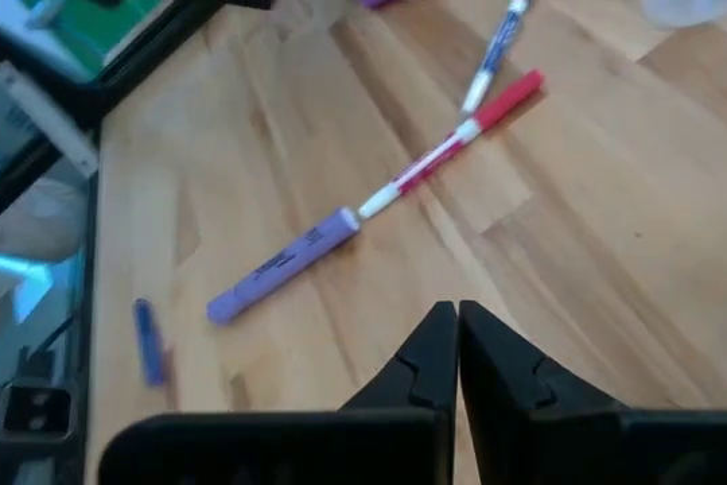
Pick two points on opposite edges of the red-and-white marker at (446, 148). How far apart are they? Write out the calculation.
Physical size ≈ 13.6 cm
Opposite edges: (363, 216), (540, 74)
Apparent size = sqrt((540 - 363)^2 + (216 - 74)^2) = 227 px
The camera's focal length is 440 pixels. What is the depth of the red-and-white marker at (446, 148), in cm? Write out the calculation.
Distance = focal length * physical size / apparent size = 440 * 13.6 / 227 = 26.4 cm
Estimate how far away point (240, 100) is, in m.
0.424
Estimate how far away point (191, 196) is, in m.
0.394
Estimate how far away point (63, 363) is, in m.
0.354
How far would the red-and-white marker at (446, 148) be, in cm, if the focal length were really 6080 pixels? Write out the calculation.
Distance = focal length * physical size / apparent size = 6080 * 13.6 / 227 = 364.3 cm
